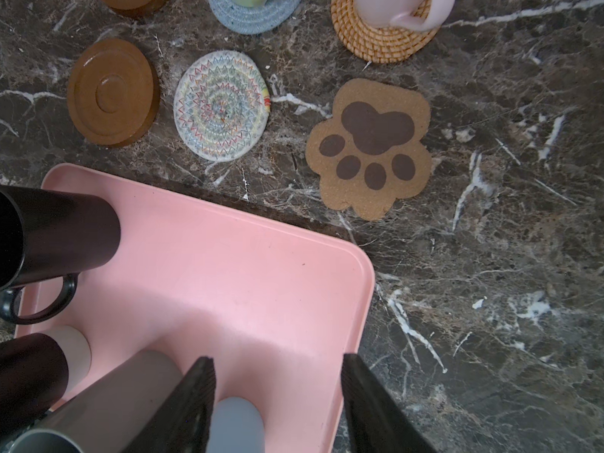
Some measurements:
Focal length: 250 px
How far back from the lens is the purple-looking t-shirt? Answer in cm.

I can't tell, because I don't see any purple-looking t-shirt.

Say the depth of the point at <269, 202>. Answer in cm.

26.4 cm

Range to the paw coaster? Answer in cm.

25.1 cm

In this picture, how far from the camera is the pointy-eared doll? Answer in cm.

I can't tell, because I don't see any pointy-eared doll.

